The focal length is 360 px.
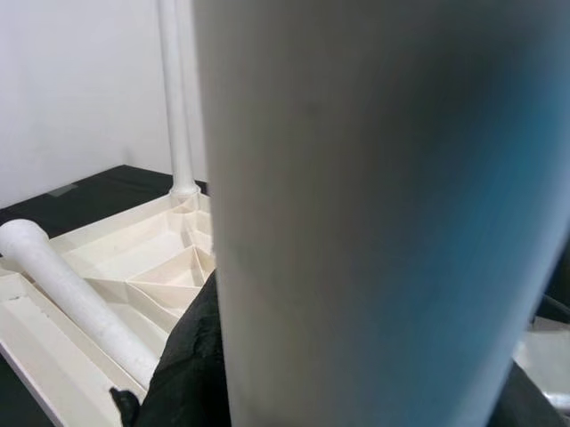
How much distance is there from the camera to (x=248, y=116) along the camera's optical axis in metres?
0.05

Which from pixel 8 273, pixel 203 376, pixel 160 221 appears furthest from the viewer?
pixel 160 221

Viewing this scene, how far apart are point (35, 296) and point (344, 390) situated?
1.574 feet

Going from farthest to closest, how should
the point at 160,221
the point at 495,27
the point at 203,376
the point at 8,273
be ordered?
1. the point at 160,221
2. the point at 8,273
3. the point at 203,376
4. the point at 495,27

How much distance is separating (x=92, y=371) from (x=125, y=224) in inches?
10.84

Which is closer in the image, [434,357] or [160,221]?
[434,357]

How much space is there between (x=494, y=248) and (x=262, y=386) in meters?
0.04

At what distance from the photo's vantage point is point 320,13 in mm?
44

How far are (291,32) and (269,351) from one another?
0.162 feet

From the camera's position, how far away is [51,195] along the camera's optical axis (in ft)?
2.45

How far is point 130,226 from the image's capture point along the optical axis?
0.58 metres

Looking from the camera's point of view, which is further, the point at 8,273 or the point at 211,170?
the point at 8,273

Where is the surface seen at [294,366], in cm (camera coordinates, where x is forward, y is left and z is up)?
(6.1, -0.1, -2.6)

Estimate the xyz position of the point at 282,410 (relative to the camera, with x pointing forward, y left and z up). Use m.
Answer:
(0.064, 0.001, -0.035)

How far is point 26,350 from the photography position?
371 millimetres

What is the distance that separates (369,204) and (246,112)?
0.02 meters

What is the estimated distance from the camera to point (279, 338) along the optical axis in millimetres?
60

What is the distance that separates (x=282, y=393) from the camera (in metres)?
0.06

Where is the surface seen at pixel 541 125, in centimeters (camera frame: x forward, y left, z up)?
(4.7, -3.2, 1.1)

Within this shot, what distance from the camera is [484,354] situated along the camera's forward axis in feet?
0.20

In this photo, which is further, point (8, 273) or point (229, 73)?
point (8, 273)

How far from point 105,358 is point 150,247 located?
0.21m

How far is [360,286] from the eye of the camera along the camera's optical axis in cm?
5.2
